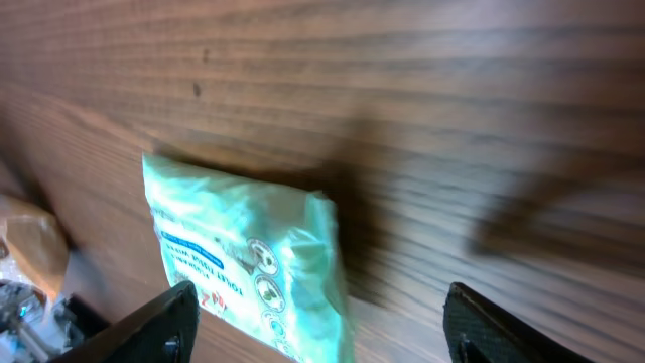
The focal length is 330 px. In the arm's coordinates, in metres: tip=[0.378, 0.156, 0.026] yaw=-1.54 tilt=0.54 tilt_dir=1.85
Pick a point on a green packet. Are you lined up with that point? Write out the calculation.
Green packet: pixel (245, 230)
Where the gripper would land: (368, 231)
Offset right in the image ~ -0.037 m
Offset up in the image ~ 0.002 m
Image right, in the arm's axes = (cos(yaw), sin(yaw)) = (cos(-1.54), sin(-1.54)) = (0.031, -1.000)
Image up, in the arm's axes = (-sin(yaw), cos(yaw)) = (1.000, 0.031)
Move = offset right * image right + offset up * image up = -0.037 * (0.031, -1.000) + 0.002 * (1.000, 0.031) = (0.001, 0.037) m
Goal = tip + move = (0.378, 0.156) + (0.001, 0.037) = (0.379, 0.193) m
Distance to move = sqrt(0.001**2 + 0.037**2) = 0.037 m
Lined up (within 0.02 m)? 0.037 >= 0.02, so no
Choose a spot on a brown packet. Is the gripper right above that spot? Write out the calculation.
Brown packet: pixel (32, 240)
Where the gripper would land: (368, 231)
Offset right in the image ~ -0.345 m
Offset up in the image ~ -0.145 m
Image right, in the arm's axes = (cos(yaw), sin(yaw)) = (cos(-1.54), sin(-1.54)) = (0.031, -1.000)
Image up, in the arm's axes = (-sin(yaw), cos(yaw)) = (1.000, 0.031)
Move = offset right * image right + offset up * image up = -0.345 * (0.031, -1.000) + (-0.145) * (1.000, 0.031) = (-0.156, 0.341) m
Goal = tip + move = (0.378, 0.156) + (-0.156, 0.341) = (0.222, 0.497) m
Distance to move = sqrt((-0.156)**2 + 0.341**2) = 0.375 m
Lined up (within 0.02 m)? 0.375 >= 0.02, so no
